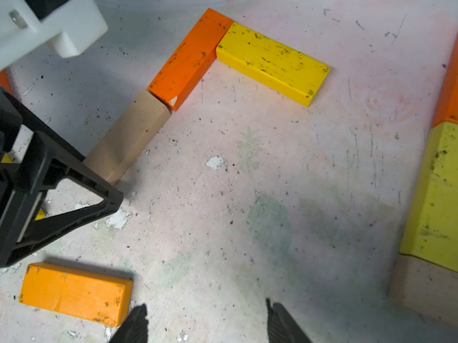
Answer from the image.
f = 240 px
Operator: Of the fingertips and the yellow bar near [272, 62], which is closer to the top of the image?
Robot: the yellow bar near [272, 62]
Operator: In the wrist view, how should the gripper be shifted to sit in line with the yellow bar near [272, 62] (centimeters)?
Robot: right by 5.6cm, up by 7.9cm
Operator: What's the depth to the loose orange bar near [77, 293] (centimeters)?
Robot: 18.5cm
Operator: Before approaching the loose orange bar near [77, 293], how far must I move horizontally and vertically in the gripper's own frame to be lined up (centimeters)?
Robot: left by 9.7cm, down by 6.9cm
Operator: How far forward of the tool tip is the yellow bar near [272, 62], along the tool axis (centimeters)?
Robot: 15.1cm
